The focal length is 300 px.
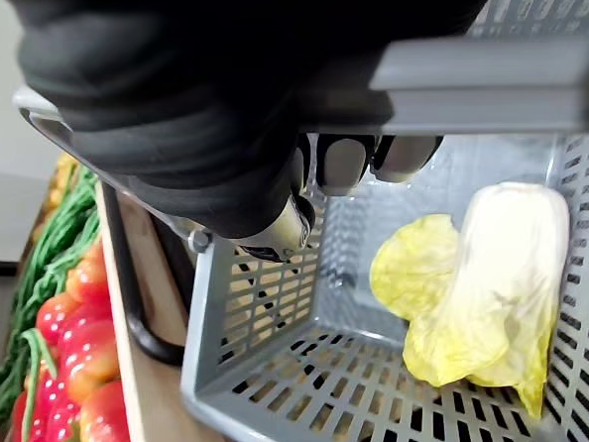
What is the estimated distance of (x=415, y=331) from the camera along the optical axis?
272 mm

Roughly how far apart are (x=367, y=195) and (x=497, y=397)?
0.217 m

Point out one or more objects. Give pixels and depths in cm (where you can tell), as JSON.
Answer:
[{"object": "pale yellow cabbage", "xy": [493, 276]}, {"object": "handle", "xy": [493, 72], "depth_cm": 5.7}]

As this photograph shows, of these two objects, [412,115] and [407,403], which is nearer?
[412,115]

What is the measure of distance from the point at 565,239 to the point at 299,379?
0.232 m

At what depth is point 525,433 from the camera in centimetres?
21.3

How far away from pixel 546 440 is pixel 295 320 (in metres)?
0.218

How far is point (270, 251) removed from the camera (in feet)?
0.372

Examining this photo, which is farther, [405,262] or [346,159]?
[405,262]

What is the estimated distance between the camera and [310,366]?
270 mm

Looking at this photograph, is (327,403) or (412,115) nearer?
(412,115)

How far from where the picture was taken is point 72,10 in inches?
1.46

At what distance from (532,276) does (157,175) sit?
0.905ft

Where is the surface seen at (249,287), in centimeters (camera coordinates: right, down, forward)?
(-4.0, 5.9, 26.5)

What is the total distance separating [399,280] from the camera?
0.296 metres

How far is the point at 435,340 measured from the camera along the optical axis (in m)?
0.259

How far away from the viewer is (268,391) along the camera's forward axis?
9.37 inches

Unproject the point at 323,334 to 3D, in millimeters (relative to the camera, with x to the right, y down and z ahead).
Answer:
(32, 123, 324)
